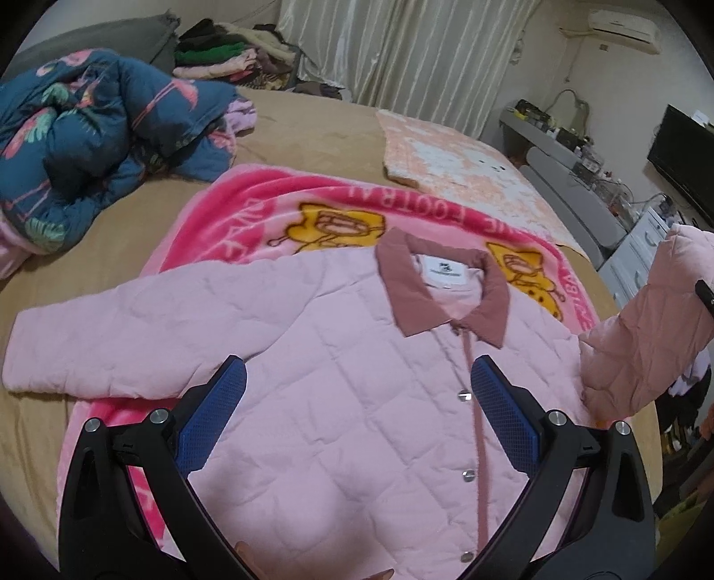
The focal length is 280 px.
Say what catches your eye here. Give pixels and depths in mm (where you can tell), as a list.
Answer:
- pink cartoon blanket [250,214]: 443 mm
- pink quilted jacket [339,356]: 294 mm
- dusty-rose collar [401,285]: 371 mm
- blue flamingo-print duvet [89,134]
- peach patterned mat [454,160]: 938 mm

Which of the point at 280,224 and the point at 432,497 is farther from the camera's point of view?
the point at 280,224

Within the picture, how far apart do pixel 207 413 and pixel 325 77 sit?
8.848 feet

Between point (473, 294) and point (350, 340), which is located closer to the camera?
point (350, 340)

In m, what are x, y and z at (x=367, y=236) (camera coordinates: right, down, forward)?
(0.020, -0.085, 0.489)

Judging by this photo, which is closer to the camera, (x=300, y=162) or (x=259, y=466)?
(x=259, y=466)

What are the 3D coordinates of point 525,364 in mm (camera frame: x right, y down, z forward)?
(247, 118, 337)

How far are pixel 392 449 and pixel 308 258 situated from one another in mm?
265

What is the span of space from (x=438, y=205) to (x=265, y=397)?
0.503 metres

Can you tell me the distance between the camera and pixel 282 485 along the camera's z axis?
0.188 m

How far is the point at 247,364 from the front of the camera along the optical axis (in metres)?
0.255

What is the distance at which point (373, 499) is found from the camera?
0.195 m

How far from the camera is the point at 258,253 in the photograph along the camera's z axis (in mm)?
406

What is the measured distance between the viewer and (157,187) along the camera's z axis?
48.5 cm

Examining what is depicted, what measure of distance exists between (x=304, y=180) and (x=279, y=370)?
40.1cm

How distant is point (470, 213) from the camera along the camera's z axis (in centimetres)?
57.0

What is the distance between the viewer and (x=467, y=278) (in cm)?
43.3

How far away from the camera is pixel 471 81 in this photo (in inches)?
74.11
